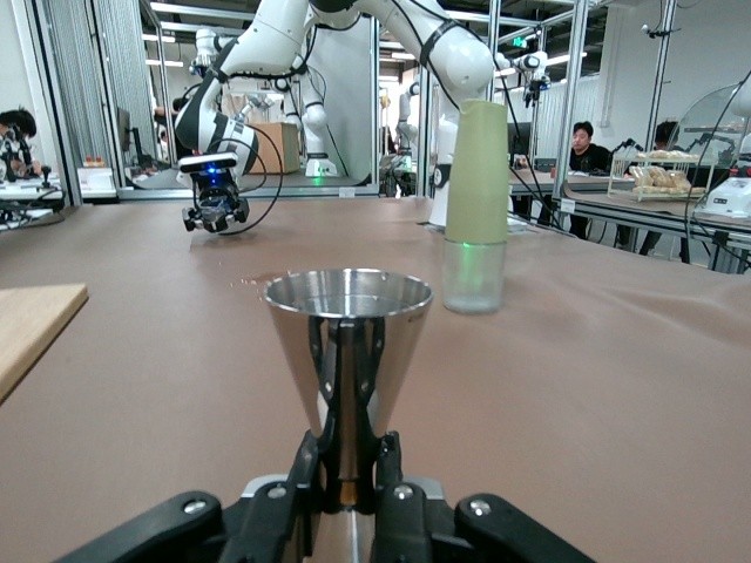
**Question:** With the gripper opened to 2 inches, will the bottle located at (478,194) fit between the fingers?
**Answer:** No

**Question:** Please estimate the real-world length of the bottle located at (478,194), taking its longest visible dimension. No need to be exact. Answer in a sentence.
**Answer:** The longest measurement of the bottle located at (478,194) is around 9 inches.

**Question:** Where along the depth axis is the wooden cutting board, counting from the camera? No need to be exact. Answer in a sentence.
**Answer:** The distance from the camera to the wooden cutting board comes out to 18 inches.

